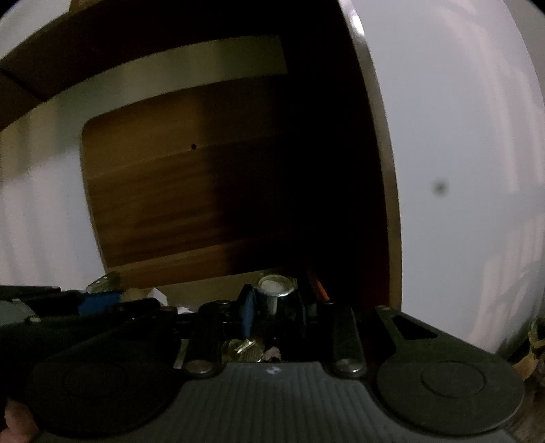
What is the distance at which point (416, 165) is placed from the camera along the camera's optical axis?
0.33 meters

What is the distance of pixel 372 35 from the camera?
0.28m

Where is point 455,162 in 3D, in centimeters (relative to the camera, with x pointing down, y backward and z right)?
(-12.1, -33.3, 30.0)

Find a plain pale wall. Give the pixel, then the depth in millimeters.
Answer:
[460, 136], 326 millimeters

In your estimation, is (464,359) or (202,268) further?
(202,268)

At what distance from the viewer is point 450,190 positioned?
34.2 centimetres

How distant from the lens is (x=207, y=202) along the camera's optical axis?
31.4 centimetres

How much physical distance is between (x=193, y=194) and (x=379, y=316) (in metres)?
0.28

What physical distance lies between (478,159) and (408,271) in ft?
0.82

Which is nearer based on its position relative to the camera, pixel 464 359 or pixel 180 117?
pixel 464 359

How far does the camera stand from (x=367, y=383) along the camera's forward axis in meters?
0.05

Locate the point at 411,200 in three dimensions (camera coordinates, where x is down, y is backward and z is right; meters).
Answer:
(-0.053, -0.337, 0.204)

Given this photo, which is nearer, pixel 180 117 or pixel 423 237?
pixel 180 117

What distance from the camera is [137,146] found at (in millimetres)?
288

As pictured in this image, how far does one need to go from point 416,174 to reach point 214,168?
11.22 inches

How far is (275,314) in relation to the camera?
0.12m

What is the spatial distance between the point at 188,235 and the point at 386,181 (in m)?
0.24

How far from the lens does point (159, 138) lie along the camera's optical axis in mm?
291
